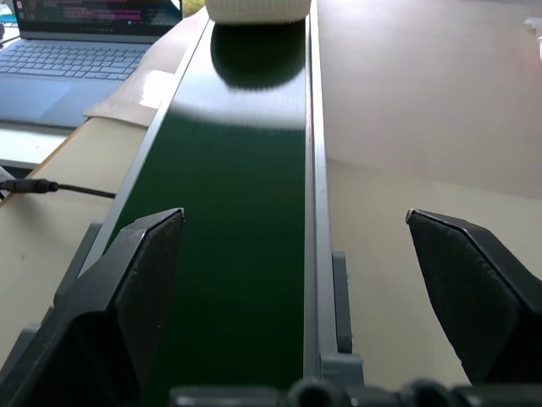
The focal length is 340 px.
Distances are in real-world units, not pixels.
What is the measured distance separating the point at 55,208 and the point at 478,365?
0.789 ft

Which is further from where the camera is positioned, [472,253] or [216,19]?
[216,19]

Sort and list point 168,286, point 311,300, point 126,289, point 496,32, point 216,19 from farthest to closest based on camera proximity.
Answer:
point 496,32 → point 216,19 → point 311,300 → point 168,286 → point 126,289

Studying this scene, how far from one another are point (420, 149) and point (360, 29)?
0.223 metres

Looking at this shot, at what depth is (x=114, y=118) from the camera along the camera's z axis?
11.02 inches

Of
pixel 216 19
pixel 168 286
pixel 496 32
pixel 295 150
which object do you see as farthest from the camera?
pixel 496 32

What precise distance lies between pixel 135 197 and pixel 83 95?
0.373 metres

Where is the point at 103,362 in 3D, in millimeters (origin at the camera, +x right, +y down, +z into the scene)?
(-31, 30, 62)

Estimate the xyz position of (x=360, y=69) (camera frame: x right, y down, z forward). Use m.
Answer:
(0.089, -0.133, 0.328)

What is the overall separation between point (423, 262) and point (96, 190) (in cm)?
20.6

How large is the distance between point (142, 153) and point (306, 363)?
132 millimetres

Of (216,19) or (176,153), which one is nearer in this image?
(176,153)

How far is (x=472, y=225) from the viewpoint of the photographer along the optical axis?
0.082m

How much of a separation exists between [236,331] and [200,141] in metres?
0.108

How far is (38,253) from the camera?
195 mm

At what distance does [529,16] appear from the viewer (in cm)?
42.6

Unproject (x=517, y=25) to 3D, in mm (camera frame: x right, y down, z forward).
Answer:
(308, -224, 409)

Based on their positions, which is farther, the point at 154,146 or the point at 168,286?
the point at 154,146

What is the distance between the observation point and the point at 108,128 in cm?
27.3

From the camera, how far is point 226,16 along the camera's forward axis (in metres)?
0.276

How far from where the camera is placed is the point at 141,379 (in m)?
0.067

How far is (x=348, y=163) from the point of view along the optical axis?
0.234 metres

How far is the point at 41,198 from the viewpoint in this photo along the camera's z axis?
224 mm
